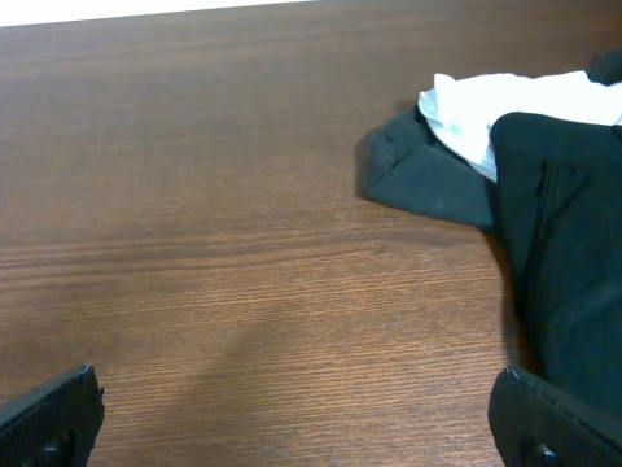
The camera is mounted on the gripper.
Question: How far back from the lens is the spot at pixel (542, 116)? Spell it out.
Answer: Thirty-two centimetres

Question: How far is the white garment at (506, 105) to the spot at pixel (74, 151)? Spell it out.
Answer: Thirty-six centimetres

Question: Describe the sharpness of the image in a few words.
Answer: Slightly soft, but clear enough.

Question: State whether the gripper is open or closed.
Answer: The gripper is open.

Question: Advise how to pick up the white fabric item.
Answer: Pinch a loose fold and lift gently.

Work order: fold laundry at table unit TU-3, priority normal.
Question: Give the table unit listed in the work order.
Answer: TU-3

